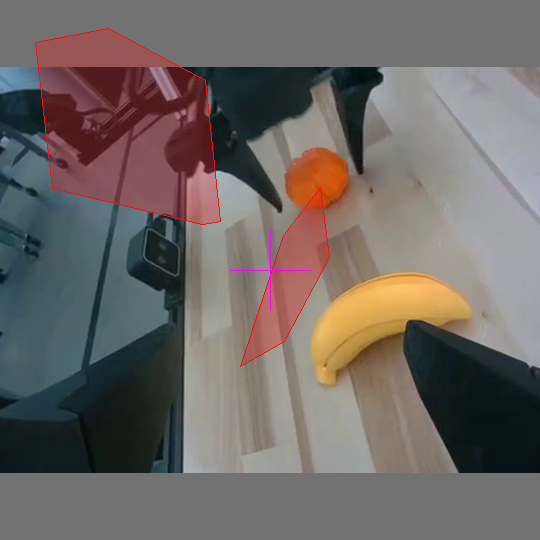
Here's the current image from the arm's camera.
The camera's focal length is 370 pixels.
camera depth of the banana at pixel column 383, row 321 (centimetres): 21
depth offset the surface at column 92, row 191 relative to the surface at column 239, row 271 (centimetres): 278
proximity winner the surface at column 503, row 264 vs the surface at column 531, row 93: surface at column 503, row 264
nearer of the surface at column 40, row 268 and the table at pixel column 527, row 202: table at pixel column 527, row 202
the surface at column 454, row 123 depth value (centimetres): 28
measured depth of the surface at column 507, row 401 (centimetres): 7
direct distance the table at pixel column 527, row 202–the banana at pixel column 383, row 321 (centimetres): 11
